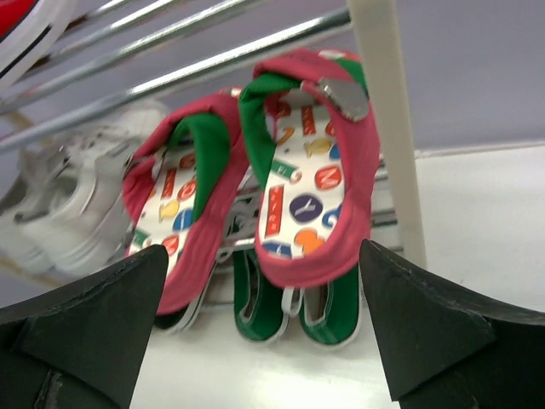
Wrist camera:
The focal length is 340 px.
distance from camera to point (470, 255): 39.9cm
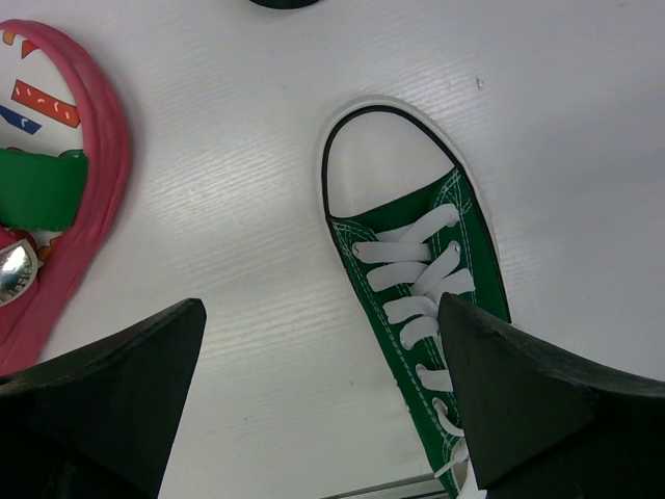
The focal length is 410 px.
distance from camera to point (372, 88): 24.5cm
